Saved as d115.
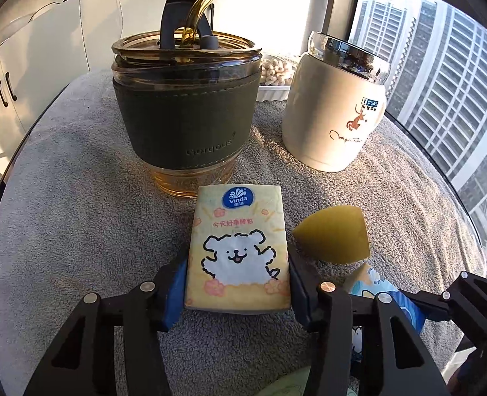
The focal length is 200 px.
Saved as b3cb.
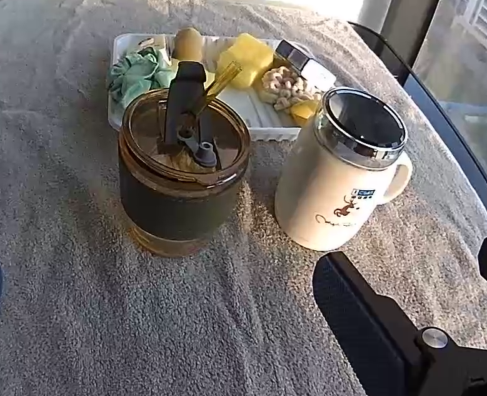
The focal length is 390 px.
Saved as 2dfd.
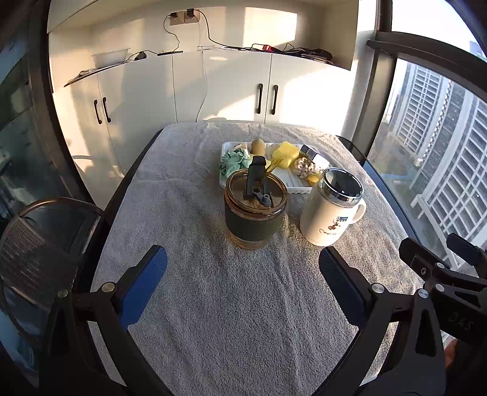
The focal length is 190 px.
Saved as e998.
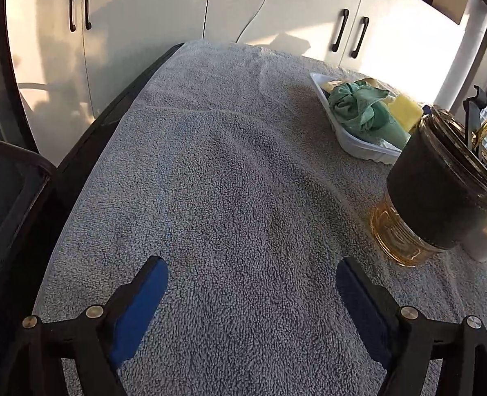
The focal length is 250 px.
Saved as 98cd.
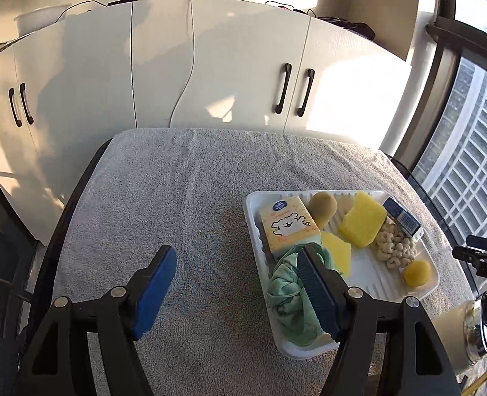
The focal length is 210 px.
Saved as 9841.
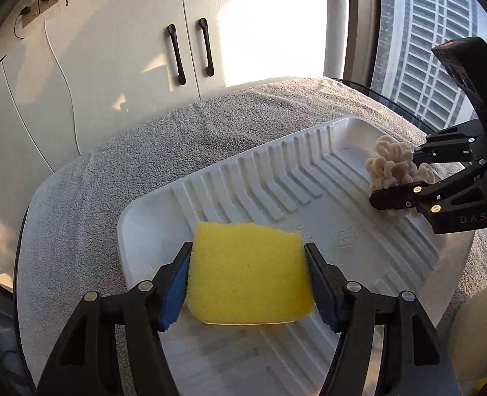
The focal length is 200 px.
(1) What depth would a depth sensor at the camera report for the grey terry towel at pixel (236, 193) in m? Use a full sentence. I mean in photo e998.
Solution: The camera sees the grey terry towel at pixel (236, 193) at a depth of 0.198 m.
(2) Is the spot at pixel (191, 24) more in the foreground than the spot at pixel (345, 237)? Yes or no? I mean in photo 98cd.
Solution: No.
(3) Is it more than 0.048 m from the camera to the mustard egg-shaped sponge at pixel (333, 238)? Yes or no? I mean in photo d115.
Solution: Yes.
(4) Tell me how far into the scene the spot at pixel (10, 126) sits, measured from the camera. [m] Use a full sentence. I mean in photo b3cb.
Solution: Seen from the camera, the spot at pixel (10, 126) lies at a depth of 0.345 m.
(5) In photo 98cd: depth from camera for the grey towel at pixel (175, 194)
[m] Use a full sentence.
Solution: The estimated depth of the grey towel at pixel (175, 194) from the camera is 0.281 m.
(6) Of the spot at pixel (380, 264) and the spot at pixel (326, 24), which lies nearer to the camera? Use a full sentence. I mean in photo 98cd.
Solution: Between the spot at pixel (380, 264) and the spot at pixel (326, 24), the lens is nearest to the spot at pixel (380, 264).
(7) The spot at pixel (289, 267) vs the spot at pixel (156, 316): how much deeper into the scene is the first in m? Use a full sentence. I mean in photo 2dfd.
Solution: Relative to the spot at pixel (156, 316), the spot at pixel (289, 267) is further back by 0.074 m.
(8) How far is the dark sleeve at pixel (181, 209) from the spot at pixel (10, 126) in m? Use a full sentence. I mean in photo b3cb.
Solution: The dark sleeve at pixel (181, 209) and the spot at pixel (10, 126) are 0.241 m apart.
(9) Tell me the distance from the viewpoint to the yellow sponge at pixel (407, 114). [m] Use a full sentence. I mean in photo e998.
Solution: The estimated depth of the yellow sponge at pixel (407, 114) from the camera is 0.325 m.
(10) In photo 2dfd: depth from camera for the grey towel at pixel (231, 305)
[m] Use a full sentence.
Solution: The grey towel at pixel (231, 305) has a depth from the camera of 0.235 m.
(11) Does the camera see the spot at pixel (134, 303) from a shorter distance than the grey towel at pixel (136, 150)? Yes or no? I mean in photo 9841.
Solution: Yes.
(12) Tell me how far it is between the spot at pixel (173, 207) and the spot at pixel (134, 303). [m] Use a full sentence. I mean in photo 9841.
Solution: Measured point to point, the spot at pixel (173, 207) and the spot at pixel (134, 303) are 0.095 m apart.
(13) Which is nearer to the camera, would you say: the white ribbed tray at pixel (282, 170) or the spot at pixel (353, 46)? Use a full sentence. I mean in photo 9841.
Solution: Between the white ribbed tray at pixel (282, 170) and the spot at pixel (353, 46), the lens is nearest to the white ribbed tray at pixel (282, 170).
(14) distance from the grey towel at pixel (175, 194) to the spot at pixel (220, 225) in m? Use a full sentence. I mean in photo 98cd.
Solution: The grey towel at pixel (175, 194) and the spot at pixel (220, 225) sit about 0.078 m from each other.
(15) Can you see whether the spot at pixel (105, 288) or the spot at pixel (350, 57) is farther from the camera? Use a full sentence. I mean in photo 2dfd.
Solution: Of the pair the spot at pixel (105, 288) and the spot at pixel (350, 57), the one farther out is the spot at pixel (350, 57).
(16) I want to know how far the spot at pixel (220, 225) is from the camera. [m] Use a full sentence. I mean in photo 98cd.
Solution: The distance between the lens and the spot at pixel (220, 225) is 0.259 m.
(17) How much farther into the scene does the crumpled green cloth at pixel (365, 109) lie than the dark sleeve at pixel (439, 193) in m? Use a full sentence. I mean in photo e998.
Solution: Subtracting the depth of the dark sleeve at pixel (439, 193) from that of the crumpled green cloth at pixel (365, 109) gives 0.092 m.
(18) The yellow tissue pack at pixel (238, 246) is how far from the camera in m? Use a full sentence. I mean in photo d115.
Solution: Measured from the camera, the yellow tissue pack at pixel (238, 246) is 0.102 m away.
